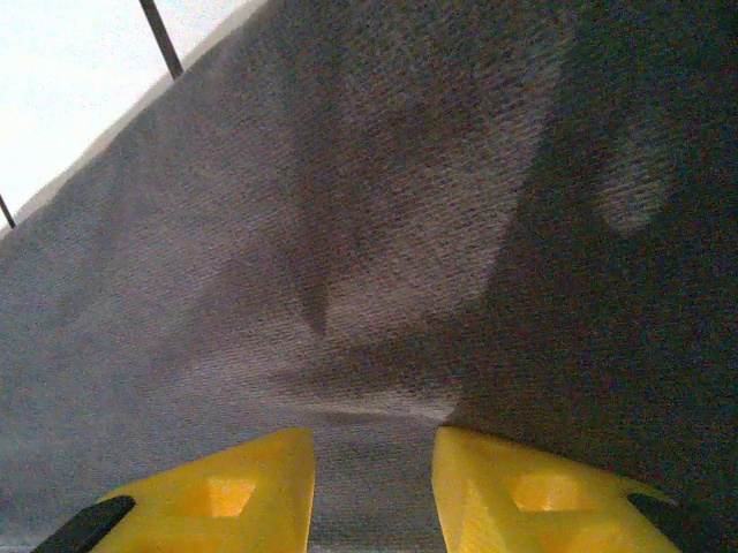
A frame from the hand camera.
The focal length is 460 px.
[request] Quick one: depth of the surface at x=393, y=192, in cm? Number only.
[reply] 7.4
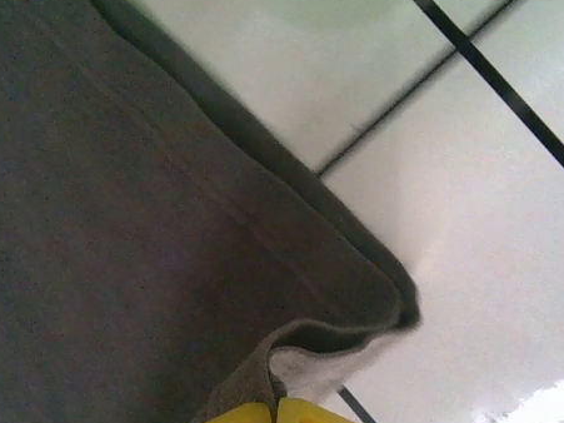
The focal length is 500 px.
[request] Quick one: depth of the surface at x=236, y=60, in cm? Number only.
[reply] 16.4
